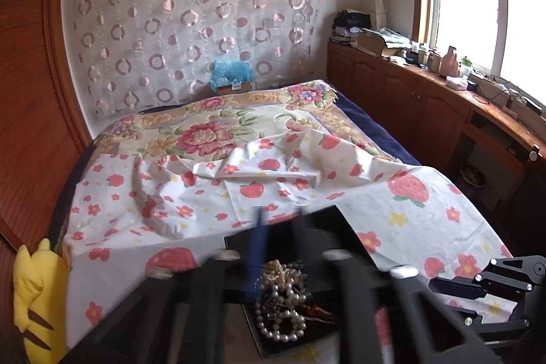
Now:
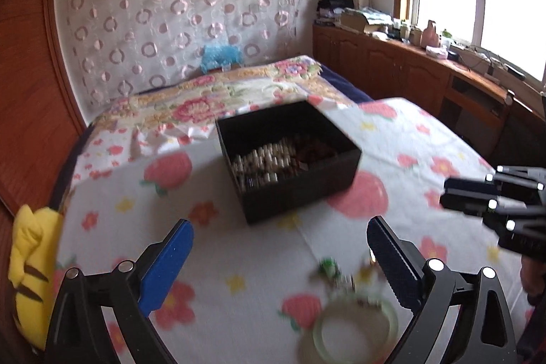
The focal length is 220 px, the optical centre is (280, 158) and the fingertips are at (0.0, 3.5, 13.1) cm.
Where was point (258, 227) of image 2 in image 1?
[275, 359]
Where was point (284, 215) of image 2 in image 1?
[303, 349]
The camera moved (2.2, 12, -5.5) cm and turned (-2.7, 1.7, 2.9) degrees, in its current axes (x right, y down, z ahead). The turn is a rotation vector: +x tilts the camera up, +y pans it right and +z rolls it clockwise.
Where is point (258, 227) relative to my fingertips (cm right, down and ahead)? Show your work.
Same point in image 1: (275, 359)
Lens distortion: too large to triangulate
Estimated depth: about 21.2 cm
Right of the camera: about -2.2 cm
Down from the camera: about 7.0 cm
Offset = (right, down, depth) - fingertips = (-2.2, 7.0, 21.2) - (0.0, 3.5, 13.1) = (-2.2, 3.5, 8.1) cm
Would closing now pinch that exact spot? no
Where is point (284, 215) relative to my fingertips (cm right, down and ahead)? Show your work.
Same point in image 1: (303, 349)
Lens distortion: too large to triangulate
Estimated depth: about 22.3 cm
Right of the camera: about 0.4 cm
Down from the camera: about 6.0 cm
Offset = (right, down, depth) - fingertips = (0.4, 6.0, 22.3) - (0.0, 3.5, 13.1) = (0.4, 2.5, 9.2) cm
Would closing now pinch that exact spot? no
